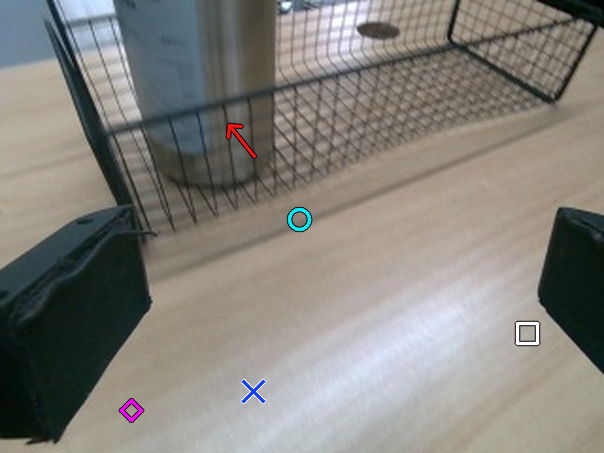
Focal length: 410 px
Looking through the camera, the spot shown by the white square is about 21.8 cm away.
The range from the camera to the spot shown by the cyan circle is 27.4 cm.
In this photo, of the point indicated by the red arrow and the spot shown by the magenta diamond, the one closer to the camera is the spot shown by the magenta diamond.
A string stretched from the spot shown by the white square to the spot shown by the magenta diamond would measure 20.6 cm.
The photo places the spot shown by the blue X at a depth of 19.9 cm.
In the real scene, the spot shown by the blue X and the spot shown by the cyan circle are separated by 11.5 cm, point to point.
